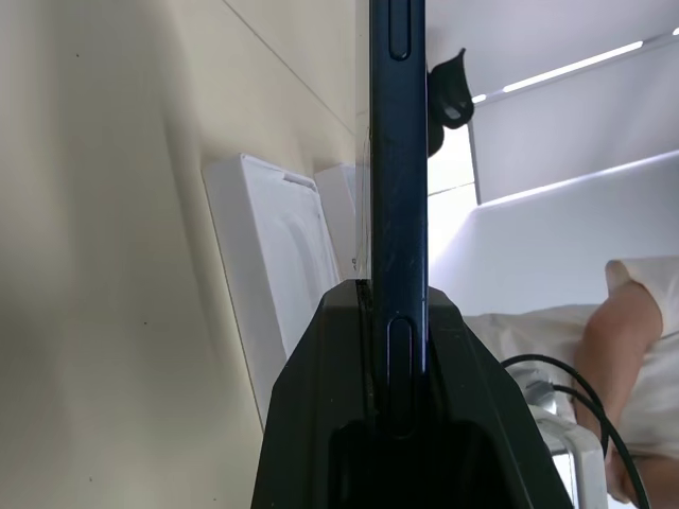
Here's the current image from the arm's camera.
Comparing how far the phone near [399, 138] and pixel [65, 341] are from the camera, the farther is pixel [65, 341].
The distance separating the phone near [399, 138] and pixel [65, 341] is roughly 110 mm.
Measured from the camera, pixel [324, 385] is 61 mm away.
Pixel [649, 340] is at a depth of 705 mm.
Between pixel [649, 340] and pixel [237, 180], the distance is 789 mm.
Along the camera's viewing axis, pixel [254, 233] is 196 mm out.
